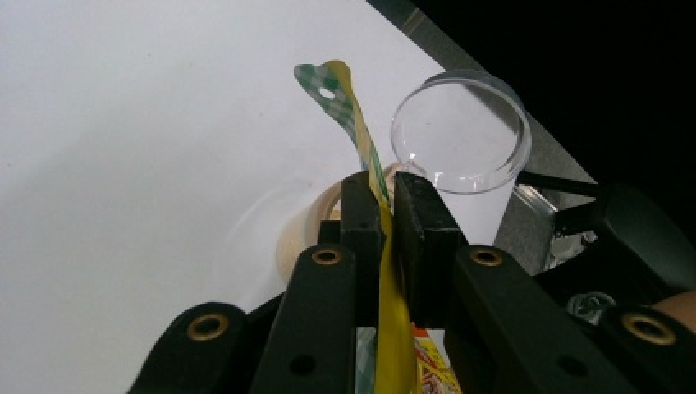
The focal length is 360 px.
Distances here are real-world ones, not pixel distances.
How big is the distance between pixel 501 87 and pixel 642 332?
0.15 m

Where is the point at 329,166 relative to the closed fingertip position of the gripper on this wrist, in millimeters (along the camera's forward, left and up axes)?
(227, 28, 31)

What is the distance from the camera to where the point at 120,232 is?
25.2cm

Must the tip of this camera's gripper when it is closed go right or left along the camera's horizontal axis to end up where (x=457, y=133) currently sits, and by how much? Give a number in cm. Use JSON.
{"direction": "right", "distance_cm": 5.6}

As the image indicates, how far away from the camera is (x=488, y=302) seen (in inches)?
2.37

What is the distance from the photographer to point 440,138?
0.22 metres

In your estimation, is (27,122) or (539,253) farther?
(539,253)

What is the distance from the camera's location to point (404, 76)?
16.36 inches

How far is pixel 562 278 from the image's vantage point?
0.44m

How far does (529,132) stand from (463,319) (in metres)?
0.15

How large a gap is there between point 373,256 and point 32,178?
272mm

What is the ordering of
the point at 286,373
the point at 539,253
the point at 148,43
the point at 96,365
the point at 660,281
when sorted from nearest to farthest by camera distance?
the point at 286,373
the point at 96,365
the point at 148,43
the point at 660,281
the point at 539,253

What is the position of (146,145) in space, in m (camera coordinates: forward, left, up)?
(0.276, 0.157, 0.041)

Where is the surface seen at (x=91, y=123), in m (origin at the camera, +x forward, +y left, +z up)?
(0.264, 0.192, 0.055)

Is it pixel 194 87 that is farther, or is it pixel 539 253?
pixel 539 253

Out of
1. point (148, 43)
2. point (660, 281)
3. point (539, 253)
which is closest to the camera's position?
point (148, 43)

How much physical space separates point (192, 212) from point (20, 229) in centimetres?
10.3

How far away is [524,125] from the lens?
0.19 meters

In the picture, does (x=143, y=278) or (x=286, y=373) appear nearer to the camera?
(x=286, y=373)

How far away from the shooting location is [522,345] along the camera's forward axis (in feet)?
0.17

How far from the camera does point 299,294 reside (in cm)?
6.3

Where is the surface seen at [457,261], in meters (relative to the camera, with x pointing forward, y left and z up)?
(0.073, -0.022, -0.013)

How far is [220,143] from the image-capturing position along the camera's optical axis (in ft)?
0.99

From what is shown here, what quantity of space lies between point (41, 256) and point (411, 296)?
0.848 feet

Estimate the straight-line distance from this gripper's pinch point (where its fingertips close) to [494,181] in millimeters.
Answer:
132

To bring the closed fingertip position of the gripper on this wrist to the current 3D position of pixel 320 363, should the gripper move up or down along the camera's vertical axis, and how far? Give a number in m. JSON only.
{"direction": "down", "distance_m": 0.021}

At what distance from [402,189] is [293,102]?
265mm
